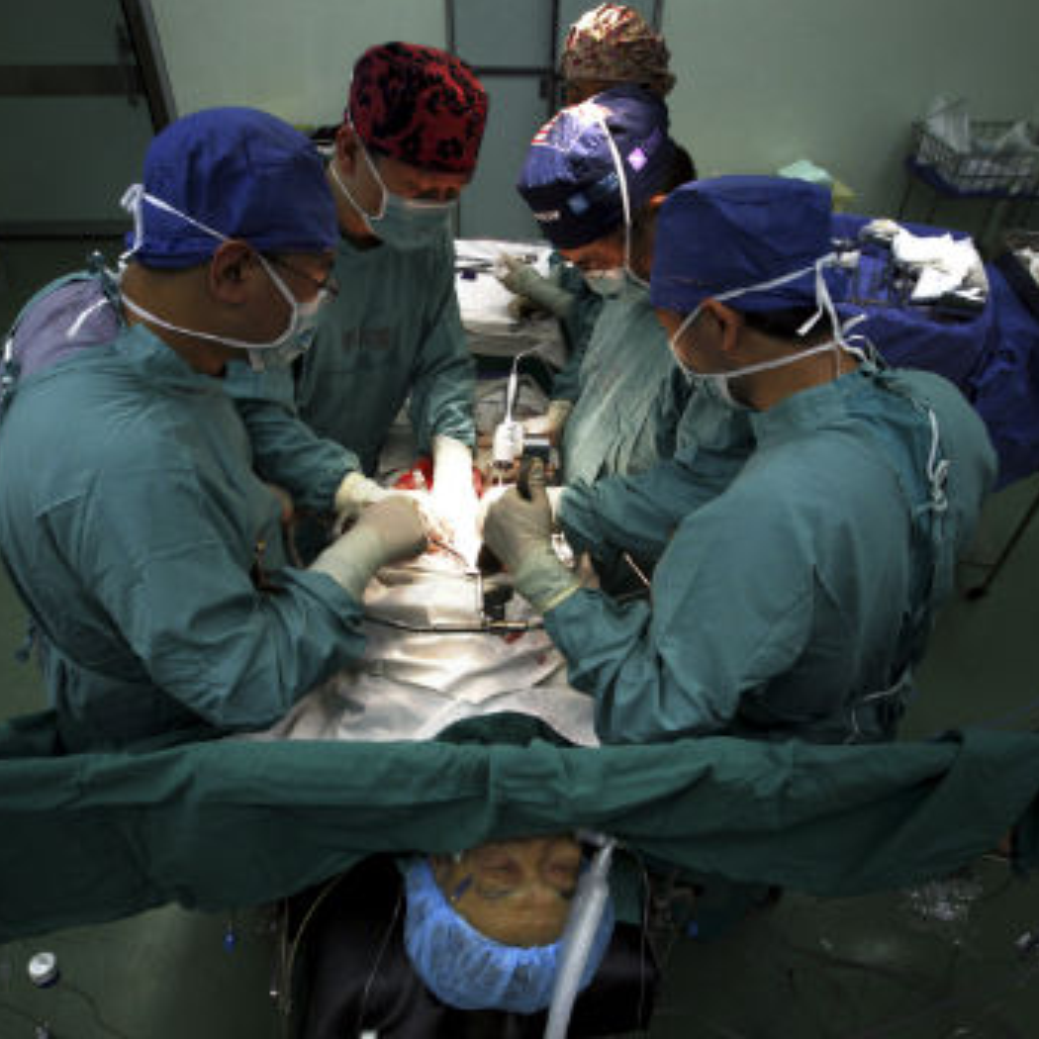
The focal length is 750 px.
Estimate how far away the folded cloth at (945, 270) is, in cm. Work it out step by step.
Opposite edges: (897, 260), (982, 260)
Actual span ≈ 25.5 cm
Apparent span = 982 - 897 = 85 px
Depth = focal length * actual span / apparent span = 750 * 25.5 / 85 = 225.0 cm
